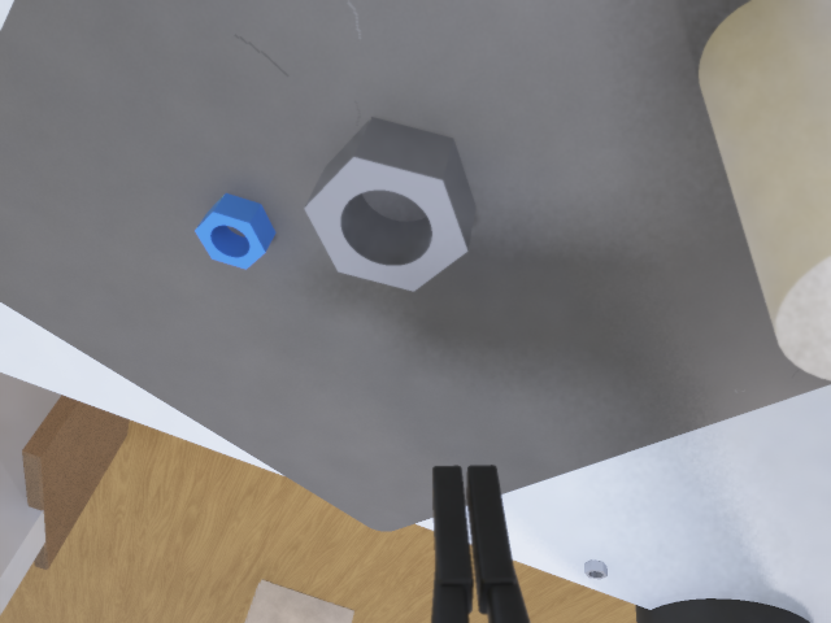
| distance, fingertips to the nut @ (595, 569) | 22 cm. |
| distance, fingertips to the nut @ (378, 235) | 8 cm. |
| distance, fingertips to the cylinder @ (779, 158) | 8 cm. |
